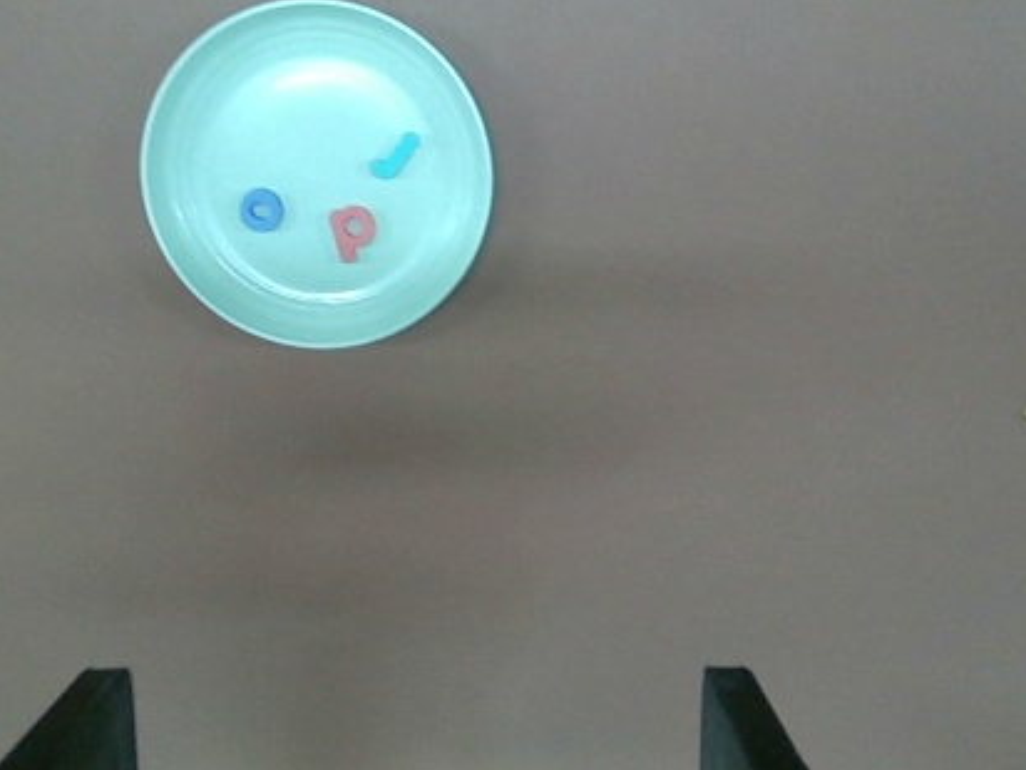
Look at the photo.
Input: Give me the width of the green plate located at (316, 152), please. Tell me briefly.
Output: About 7.7 inches.
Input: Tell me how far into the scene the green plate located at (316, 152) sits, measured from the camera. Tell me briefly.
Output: Close to 22.1 inches.
